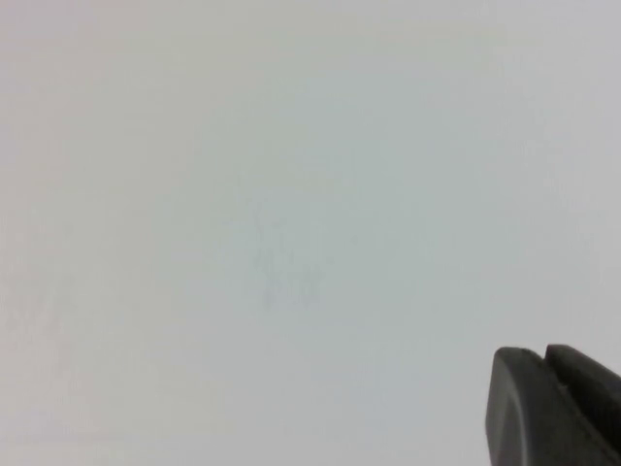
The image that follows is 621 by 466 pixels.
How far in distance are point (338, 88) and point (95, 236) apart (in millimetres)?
190

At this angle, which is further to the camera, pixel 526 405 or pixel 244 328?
pixel 244 328

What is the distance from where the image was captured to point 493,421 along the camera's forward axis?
115 millimetres

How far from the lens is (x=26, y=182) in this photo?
1.324ft

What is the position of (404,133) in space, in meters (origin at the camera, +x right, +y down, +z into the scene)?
(0.060, -0.069, 0.389)

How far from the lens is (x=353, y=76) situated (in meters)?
0.394

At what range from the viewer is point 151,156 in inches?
15.72

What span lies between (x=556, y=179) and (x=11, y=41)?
37.8 centimetres

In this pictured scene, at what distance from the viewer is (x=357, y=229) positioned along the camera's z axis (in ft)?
1.268

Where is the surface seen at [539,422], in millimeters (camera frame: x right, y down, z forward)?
(33, 26, 86)

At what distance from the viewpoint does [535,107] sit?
0.386 meters

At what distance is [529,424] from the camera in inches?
3.41

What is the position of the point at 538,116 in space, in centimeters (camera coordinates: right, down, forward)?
(14.6, -7.9, 38.5)

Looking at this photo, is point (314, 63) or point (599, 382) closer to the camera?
point (599, 382)

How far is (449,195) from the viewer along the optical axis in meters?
0.385

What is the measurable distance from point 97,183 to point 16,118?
0.073m

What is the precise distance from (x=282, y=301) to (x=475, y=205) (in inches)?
5.52

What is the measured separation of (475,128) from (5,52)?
0.324 metres

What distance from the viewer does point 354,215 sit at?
1.271 feet

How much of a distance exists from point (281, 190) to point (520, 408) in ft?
1.012
